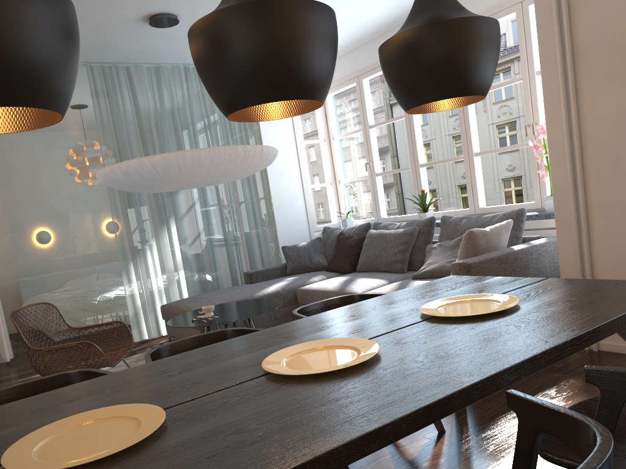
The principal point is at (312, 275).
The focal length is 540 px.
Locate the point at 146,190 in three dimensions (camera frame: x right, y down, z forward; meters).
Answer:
(-1.31, -0.67, 4.25)

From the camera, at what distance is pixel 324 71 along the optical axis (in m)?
1.42

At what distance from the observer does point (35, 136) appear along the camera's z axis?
15.9ft

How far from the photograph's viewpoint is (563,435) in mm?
1056

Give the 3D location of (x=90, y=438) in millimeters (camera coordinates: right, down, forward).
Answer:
(-520, 382, 1261)

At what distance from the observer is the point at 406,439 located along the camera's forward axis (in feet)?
8.27

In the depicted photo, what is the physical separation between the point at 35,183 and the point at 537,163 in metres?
4.37

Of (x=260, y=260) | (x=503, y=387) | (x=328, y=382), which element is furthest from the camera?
(x=260, y=260)

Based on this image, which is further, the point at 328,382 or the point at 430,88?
the point at 430,88

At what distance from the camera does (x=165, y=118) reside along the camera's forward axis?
18.1 ft

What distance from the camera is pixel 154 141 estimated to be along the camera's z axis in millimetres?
5455

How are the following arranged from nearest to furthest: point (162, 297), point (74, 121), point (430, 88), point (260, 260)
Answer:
point (430, 88)
point (74, 121)
point (162, 297)
point (260, 260)

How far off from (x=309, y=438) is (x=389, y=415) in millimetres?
179

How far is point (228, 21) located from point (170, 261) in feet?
14.7

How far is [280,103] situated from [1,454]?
3.98 ft

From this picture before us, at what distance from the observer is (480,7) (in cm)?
460

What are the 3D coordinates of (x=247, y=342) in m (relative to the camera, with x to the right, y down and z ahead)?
(-0.24, 0.25, 1.98)

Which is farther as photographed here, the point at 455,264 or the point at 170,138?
the point at 170,138

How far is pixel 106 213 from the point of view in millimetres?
5209

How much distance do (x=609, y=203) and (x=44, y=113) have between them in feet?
9.70

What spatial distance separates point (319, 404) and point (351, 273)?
13.1 feet

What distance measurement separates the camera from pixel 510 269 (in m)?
3.51

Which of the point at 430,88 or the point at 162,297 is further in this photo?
the point at 162,297
